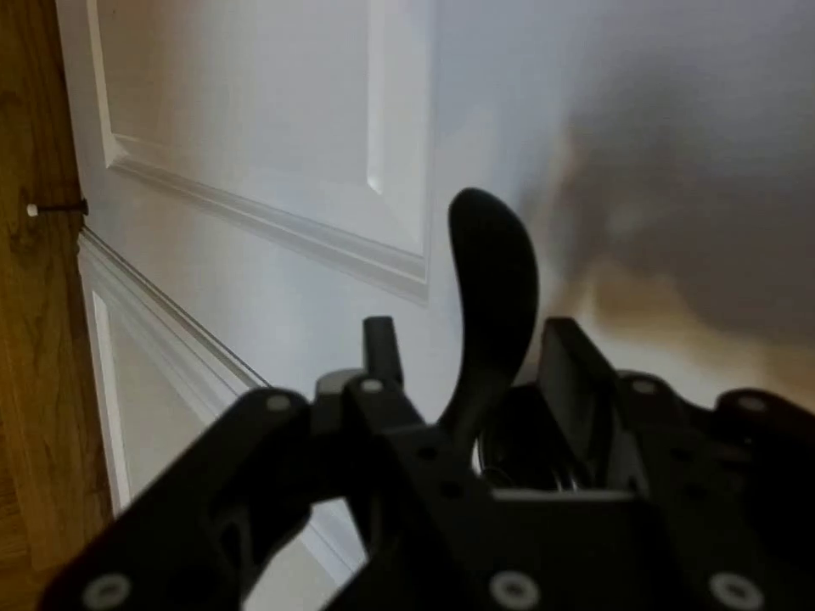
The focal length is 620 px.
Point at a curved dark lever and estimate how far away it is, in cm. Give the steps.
Location: (491, 243)
Edges: (485, 414), (496, 198)
Size in pixels = √((496 - 485)² + (414 - 198)²) = 216 px
Actual size ≈ 5.7 cm
Distance from the camera = focal length × actual size / size in pixels = 620 × 5.7 / 216 = 16.4 cm
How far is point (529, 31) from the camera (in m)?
0.204
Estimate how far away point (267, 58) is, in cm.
37.4
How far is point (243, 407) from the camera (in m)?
0.117
